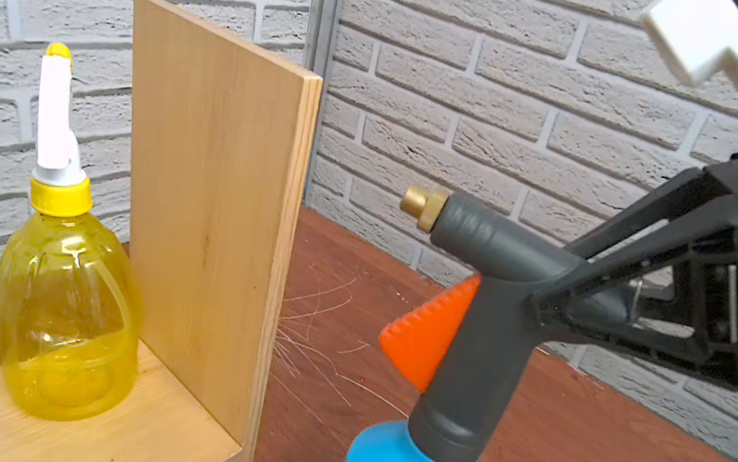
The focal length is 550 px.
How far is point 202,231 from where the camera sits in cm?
33.3

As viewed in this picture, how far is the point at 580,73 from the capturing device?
2.175 ft

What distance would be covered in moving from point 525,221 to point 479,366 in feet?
1.622

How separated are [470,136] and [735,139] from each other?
0.289 metres

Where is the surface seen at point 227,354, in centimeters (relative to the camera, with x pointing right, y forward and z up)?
(-9.0, 33.8, -7.5)

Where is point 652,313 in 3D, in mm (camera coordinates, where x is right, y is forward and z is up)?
(124, 245, -36)

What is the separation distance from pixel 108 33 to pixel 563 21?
498 mm

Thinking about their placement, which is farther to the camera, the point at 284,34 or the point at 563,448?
the point at 284,34

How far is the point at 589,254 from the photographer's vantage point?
270mm

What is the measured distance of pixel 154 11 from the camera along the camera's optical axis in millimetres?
327

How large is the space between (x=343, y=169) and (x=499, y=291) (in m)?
0.654

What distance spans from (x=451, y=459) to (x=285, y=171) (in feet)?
0.542

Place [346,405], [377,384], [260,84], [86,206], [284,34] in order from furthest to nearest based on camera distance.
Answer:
[284,34] → [377,384] → [346,405] → [86,206] → [260,84]

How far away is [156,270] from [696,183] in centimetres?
32.3

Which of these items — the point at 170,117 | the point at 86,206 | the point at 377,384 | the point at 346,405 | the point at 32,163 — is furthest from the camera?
the point at 32,163

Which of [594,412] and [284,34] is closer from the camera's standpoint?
[594,412]

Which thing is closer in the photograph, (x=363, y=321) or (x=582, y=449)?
(x=582, y=449)

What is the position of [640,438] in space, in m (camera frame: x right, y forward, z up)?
(0.289, 0.578, -0.210)

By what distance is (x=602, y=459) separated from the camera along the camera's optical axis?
0.533m

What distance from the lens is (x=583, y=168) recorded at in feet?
2.228

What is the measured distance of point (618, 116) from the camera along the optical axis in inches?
25.48

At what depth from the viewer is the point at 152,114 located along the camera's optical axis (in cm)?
34.7

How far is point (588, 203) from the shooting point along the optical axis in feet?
2.243
